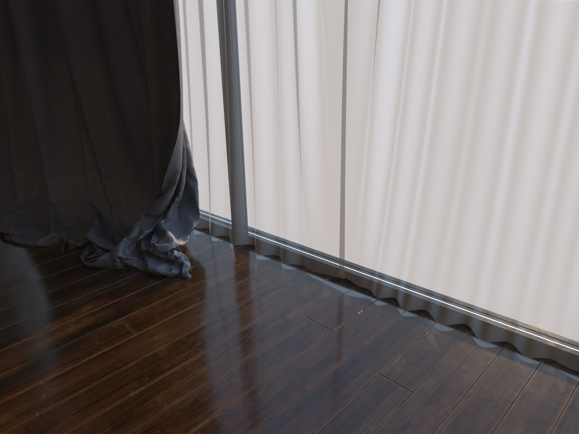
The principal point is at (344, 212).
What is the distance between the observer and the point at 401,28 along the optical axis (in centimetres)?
165

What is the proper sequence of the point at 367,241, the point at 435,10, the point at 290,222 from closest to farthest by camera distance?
the point at 435,10
the point at 367,241
the point at 290,222

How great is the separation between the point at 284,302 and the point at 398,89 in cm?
95

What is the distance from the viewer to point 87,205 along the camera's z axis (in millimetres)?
2580

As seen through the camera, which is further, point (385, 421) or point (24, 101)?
point (24, 101)

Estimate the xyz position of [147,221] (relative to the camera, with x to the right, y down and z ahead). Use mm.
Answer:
(-926, 46, 2344)

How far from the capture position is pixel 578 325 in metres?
1.60

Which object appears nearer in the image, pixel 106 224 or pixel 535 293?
pixel 535 293

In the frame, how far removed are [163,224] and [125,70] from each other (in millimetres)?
723

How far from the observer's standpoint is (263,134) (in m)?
2.11

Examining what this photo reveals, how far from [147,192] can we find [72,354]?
100 cm

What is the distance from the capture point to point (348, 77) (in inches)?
70.6

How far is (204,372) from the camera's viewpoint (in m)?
1.63

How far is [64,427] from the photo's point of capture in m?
1.41

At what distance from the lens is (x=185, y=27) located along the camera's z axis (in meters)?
2.16

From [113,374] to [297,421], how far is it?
0.64 meters

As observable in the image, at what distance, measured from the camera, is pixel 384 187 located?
74.3 inches

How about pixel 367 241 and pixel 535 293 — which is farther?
pixel 367 241

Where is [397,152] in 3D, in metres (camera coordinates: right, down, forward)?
(0.19, -0.21, 1.76)

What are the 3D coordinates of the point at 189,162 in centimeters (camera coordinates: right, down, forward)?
(-74, -24, 239)

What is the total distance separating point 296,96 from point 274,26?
11.8 inches

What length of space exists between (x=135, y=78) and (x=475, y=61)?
1.55 metres

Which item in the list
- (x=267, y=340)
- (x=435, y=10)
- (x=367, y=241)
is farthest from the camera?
(x=367, y=241)
